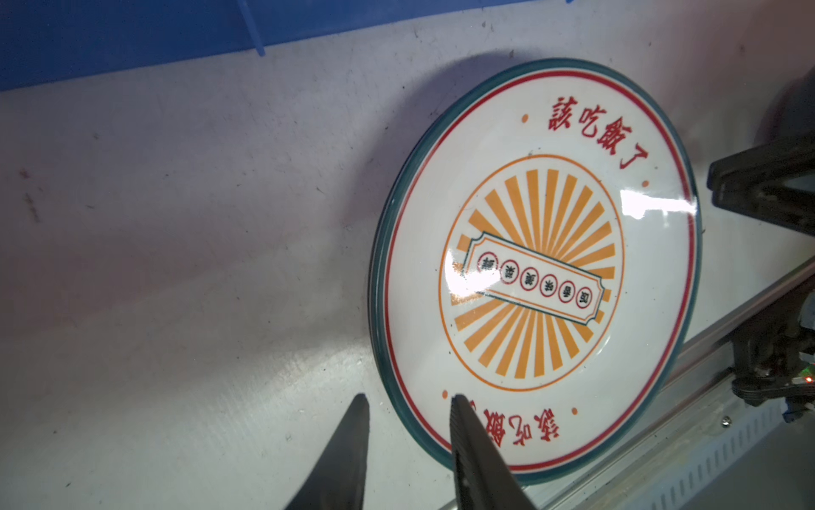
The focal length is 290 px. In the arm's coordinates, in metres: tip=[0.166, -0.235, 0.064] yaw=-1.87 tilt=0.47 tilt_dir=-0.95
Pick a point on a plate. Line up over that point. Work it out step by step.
Plate: pixel (536, 259)
Where the gripper would land: (385, 370)
Error right in the picture ≈ 0.087 m
Error up in the picture ≈ 0.040 m
Picture right, in the arm's axes = (cos(yaw), sin(yaw)) = (cos(-1.87), sin(-1.87)) = (-0.295, -0.956)
Picture up, in the arm's axes = (-sin(yaw), cos(yaw)) = (0.956, -0.295)
Move = error right × picture right + error up × picture up = 0.087 × (-0.295, -0.956) + 0.040 × (0.956, -0.295) = (0.013, -0.095) m
Target = tip + move = (0.166, -0.235) + (0.013, -0.095) = (0.179, -0.330) m
Distance to move = √(0.013² + (-0.095)²) = 0.096 m
Already lined up (within 0.02 m)? 0.096 ≥ 0.02, so no
